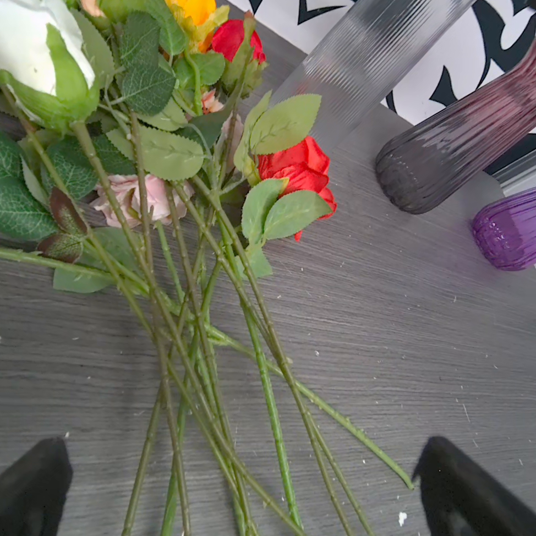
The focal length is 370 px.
Which side edge of the image does the red bloom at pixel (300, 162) manage to be nearer to than the serrated leaf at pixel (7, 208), right or left? -> Right.
Suppose the picture is rotated 270 degrees counterclockwise. Is the serrated leaf then in the bottom or top half? -> Top.
A rangefinder aimed at the red bloom accidentally measured the serrated leaf instead. Is the resulting reading for the red bloom too low or too high? -> Too low.
